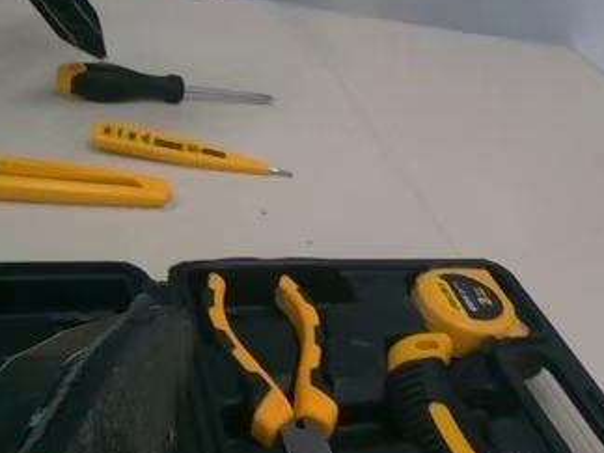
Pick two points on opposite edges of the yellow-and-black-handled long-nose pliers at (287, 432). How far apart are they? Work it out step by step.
Physical size ≈ 3.3 cm
Edge pixels: (260, 442), (338, 414)
Apparent size = sqrt((338 - 260)^2 + (442 - 414)^2) = 83 px
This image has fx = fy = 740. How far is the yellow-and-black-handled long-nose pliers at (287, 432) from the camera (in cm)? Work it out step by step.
Depth = focal length * physical size / apparent size = 740 * 3.3 / 83 = 29.4 cm
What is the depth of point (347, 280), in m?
0.374
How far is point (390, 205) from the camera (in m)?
0.513
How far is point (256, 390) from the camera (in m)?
0.293
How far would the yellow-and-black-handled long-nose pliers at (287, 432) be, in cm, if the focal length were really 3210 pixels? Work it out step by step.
Depth = focal length * physical size / apparent size = 3210 * 3.3 / 83 = 127.6 cm
